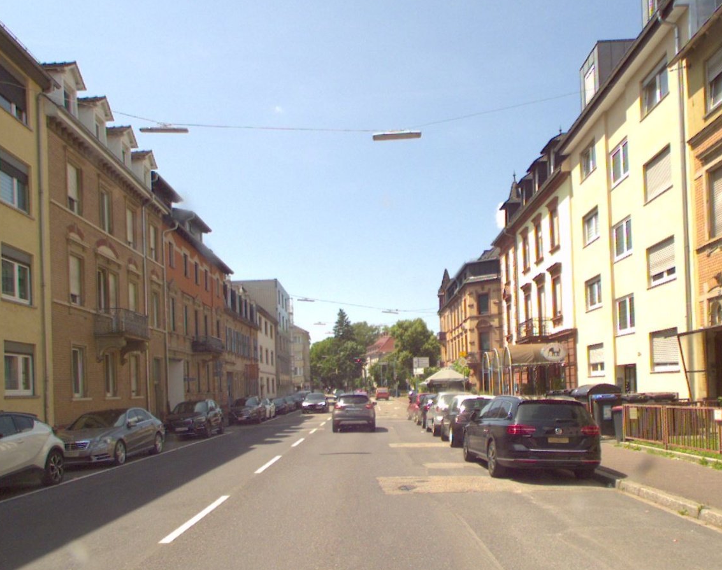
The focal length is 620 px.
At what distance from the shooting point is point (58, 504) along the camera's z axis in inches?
364

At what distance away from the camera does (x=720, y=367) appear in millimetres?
16304

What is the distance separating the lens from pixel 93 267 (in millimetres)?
24044

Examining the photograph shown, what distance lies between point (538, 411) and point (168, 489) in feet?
21.0

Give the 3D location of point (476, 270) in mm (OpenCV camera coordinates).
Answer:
(10414, -1037, 56559)

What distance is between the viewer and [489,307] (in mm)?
55209

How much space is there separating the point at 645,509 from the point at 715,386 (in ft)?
34.5

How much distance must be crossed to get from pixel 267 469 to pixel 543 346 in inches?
796

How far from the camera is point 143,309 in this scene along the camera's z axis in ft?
95.4

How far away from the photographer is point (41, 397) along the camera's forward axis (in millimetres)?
19217

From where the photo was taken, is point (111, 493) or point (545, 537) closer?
point (545, 537)

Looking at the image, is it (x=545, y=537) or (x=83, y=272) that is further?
(x=83, y=272)

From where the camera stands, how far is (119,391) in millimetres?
25316

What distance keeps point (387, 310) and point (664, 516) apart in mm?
41340

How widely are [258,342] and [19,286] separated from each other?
40480 mm

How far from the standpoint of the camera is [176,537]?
629 centimetres

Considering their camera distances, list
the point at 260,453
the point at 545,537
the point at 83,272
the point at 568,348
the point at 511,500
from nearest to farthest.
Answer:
1. the point at 545,537
2. the point at 511,500
3. the point at 260,453
4. the point at 83,272
5. the point at 568,348

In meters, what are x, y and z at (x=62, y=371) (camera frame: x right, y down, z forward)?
(-10.12, 2.94, 20.76)

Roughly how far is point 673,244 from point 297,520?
16272 mm

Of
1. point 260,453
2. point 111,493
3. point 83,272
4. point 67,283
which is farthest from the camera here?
point 83,272

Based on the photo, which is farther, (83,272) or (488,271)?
(488,271)

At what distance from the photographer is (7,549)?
6067 mm

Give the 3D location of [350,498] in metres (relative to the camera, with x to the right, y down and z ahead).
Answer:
(-0.15, 3.02, 8.46)
